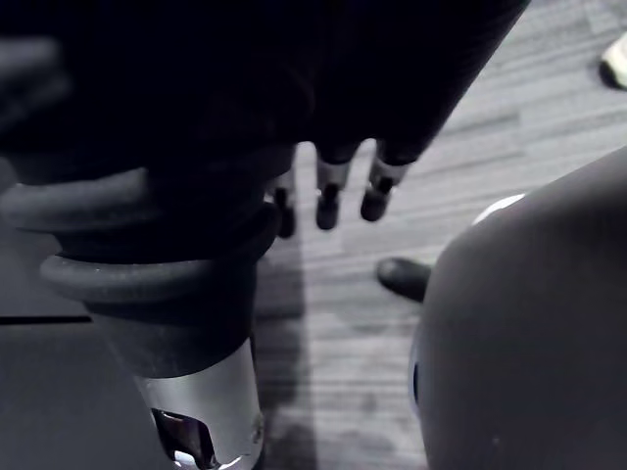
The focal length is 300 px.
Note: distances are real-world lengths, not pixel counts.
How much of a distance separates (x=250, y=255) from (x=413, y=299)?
52.7 cm

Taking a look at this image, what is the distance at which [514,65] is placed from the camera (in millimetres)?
534

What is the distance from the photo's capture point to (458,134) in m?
0.557

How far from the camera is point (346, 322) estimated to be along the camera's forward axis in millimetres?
582

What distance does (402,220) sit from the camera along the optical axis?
1.860 feet

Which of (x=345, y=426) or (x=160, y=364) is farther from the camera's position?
(x=345, y=426)

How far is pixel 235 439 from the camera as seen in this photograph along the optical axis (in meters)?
0.089

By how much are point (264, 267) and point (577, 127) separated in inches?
24.78

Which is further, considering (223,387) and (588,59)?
(588,59)

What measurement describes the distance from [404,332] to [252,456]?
0.498 meters

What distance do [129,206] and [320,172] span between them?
115 mm

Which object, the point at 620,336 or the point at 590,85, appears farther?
the point at 590,85

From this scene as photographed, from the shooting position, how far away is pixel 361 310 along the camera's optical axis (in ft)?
1.882

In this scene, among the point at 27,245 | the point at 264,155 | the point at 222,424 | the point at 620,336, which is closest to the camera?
the point at 264,155

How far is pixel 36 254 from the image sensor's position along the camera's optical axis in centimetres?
20.1

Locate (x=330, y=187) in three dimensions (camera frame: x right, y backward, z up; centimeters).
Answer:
(1.4, -16.9, 3.3)

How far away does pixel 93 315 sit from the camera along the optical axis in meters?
0.063

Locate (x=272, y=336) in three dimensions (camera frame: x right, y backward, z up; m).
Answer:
(-0.070, -0.634, -0.194)

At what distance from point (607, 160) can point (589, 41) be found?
566mm

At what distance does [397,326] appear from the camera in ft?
1.803

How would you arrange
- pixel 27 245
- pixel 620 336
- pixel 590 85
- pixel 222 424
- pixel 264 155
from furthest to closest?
pixel 590 85, pixel 27 245, pixel 620 336, pixel 222 424, pixel 264 155

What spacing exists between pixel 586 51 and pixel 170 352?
30.12 inches

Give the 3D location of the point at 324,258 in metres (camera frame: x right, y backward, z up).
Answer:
(0.039, -0.605, -0.024)
